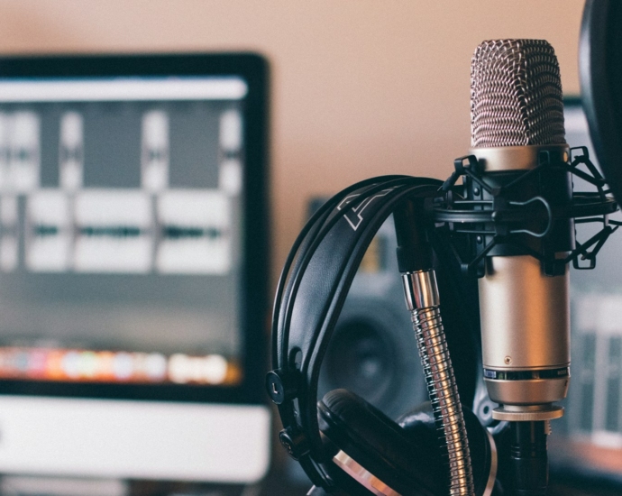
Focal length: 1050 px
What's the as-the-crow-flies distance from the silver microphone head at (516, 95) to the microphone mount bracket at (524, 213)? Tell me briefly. roughly 73 millimeters
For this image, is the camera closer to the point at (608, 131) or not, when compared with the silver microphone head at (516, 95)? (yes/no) Yes.
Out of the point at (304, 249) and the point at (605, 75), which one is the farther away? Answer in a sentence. The point at (304, 249) is more distant.
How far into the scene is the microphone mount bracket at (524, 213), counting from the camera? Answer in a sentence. That's 556 millimeters.
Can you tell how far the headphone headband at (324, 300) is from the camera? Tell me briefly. 572 millimeters, roughly.
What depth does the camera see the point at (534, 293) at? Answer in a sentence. It's roughly 570 millimeters from the lens.
